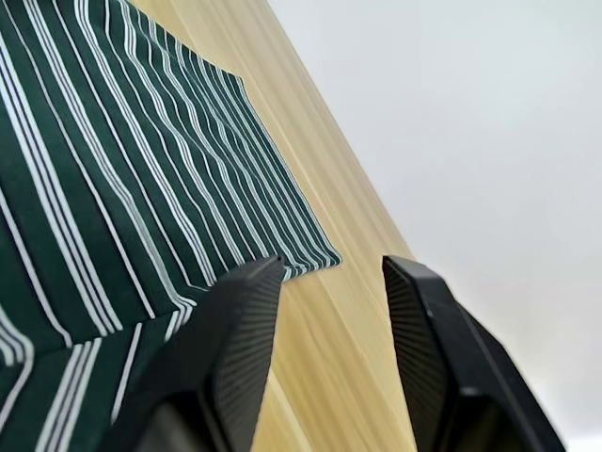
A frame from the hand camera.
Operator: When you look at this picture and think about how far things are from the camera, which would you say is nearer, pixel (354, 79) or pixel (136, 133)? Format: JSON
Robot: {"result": "pixel (136, 133)"}
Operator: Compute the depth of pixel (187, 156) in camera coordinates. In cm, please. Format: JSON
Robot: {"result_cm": 23.2}
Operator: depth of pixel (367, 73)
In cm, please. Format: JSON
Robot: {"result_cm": 69.4}
